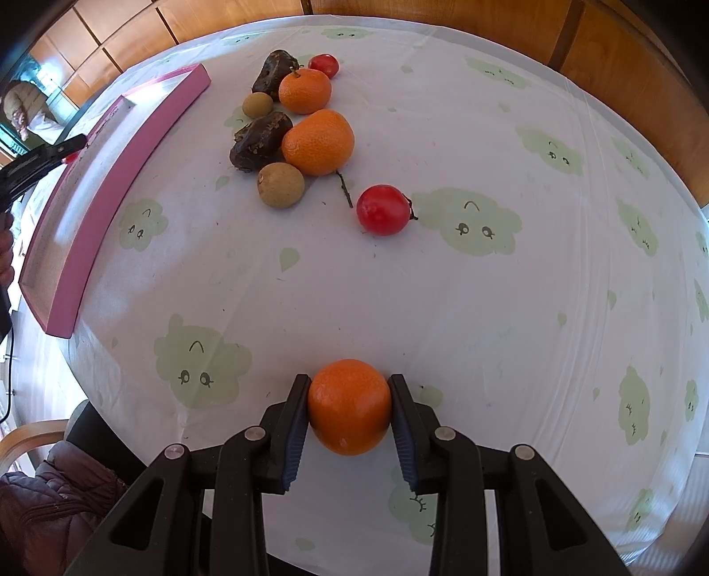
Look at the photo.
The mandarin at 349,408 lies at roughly 9.7 cm from the camera.
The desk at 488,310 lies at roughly 12.7 cm from the camera.
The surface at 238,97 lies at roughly 18.3 cm from the camera.
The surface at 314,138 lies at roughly 12.5 cm from the camera.
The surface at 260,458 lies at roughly 6.9 cm from the camera.
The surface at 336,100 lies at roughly 16.8 cm from the camera.
